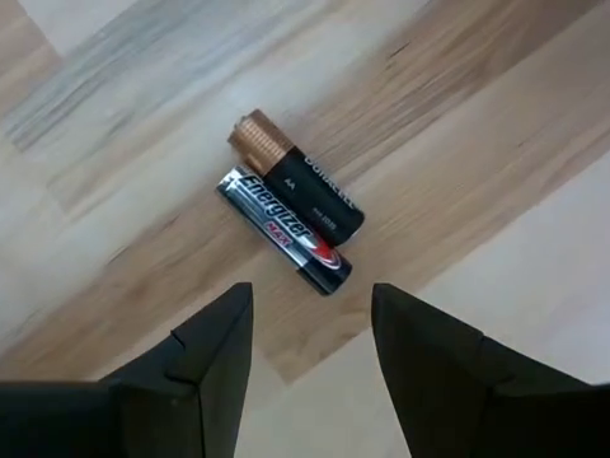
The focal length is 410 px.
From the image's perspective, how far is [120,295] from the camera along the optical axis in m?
0.124

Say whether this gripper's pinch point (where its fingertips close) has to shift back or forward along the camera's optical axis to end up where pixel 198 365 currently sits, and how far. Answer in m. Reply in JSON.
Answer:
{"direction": "back", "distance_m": 0.047}

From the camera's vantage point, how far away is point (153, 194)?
0.401 feet

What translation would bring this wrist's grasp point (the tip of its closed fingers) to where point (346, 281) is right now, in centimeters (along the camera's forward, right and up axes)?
(2.1, 1.0, 0.3)

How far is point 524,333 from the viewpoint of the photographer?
0.454 feet

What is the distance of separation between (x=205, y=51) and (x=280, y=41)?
22 mm

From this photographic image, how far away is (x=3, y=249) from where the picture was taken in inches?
4.69

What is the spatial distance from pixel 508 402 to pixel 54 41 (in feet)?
0.459

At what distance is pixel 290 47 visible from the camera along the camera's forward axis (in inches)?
4.82

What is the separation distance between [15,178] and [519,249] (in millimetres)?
158

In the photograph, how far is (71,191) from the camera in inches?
4.71

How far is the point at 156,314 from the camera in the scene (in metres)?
0.126

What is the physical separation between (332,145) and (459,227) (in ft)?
0.156

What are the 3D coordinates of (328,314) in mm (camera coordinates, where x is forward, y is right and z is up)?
(131, 7, -27)

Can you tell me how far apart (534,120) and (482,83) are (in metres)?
0.020

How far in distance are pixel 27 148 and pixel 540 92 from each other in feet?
0.514

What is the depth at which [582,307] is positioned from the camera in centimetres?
13.9

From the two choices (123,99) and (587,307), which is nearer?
(123,99)

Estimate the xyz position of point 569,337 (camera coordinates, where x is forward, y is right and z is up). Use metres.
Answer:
(0.140, 0.087, -0.036)

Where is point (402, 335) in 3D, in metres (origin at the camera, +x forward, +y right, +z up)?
(0.086, 0.020, -0.022)

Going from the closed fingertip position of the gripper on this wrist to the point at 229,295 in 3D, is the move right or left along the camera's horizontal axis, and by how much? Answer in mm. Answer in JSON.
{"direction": "left", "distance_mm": 20}

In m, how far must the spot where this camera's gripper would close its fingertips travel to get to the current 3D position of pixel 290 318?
0.023

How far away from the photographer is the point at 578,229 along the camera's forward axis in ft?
0.446
